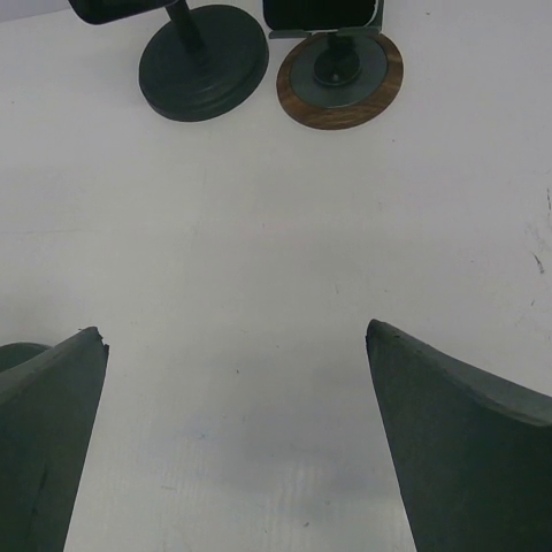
The black phone located at (297,22) sideways from the fingers: how far?
Answer: right by 36 millimeters
How far forward, along the gripper's axis, is the black phone located at (297,22) from the tips of the jaws?
Answer: 218 millimeters
